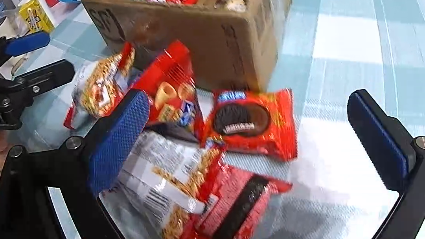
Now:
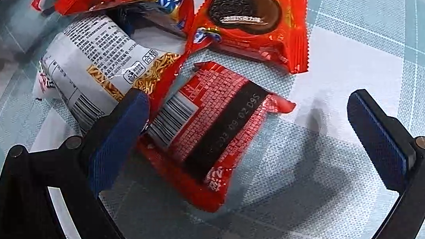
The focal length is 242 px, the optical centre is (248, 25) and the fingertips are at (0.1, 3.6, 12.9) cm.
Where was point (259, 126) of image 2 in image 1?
[266, 205]
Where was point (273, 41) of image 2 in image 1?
[267, 140]
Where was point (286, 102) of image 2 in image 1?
[285, 184]
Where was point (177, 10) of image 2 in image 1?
[192, 125]
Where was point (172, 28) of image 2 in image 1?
[189, 137]
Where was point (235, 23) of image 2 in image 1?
[235, 132]
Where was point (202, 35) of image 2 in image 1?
[211, 144]
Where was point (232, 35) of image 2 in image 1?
[234, 140]
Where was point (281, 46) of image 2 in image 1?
[273, 143]
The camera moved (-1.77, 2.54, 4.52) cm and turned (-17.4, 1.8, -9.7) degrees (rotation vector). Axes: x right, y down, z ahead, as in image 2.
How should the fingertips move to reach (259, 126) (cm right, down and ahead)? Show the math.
In image 1: (266, 205)
Lens distortion: too large to triangulate
Depth ≈ 12.5 cm
Right of the camera ≈ 0.6 cm
Down from the camera ≈ 5.6 cm
Offset = (right, down, depth) - fingertips = (0.6, 5.6, 12.5) - (0.1, 3.6, 12.9) = (0.5, 2.0, -0.4) cm
Between the fingers? maybe
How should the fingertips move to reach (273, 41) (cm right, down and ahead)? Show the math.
In image 1: (267, 140)
Lens distortion: large, but it mostly cancels out here
Without the rotation = (267, 140) rotated by (17.4, -1.8, 9.7) degrees = (246, 60)
Disparity in x = 246 - 273 = -27 px
Pixels from centre = 246 - 248 = -2 px
Depth = (focal length × move right - pixels from centre × move ahead) / disparity = (242 × (-1.77) - (-2) × 4.52) / (-27) = (-428.34 - (-9.04)) / (-27) = -419.3 / (-27) = 15.5 cm
Right of the camera = (x - centre x) × depth / focal length = (273 - 248) × 15.5 / 242 = 1.6 cm
Down from the camera = (y - centre y) × depth / focal length = (41 - 25) × 15.5 / 242 = 1.0 cm
Offset = (right, down, depth) - fingertips = (1.6, 1.0, 15.5) - (0.1, 3.6, 12.9) = (1.5, -2.6, 2.6) cm
Between the fingers? no
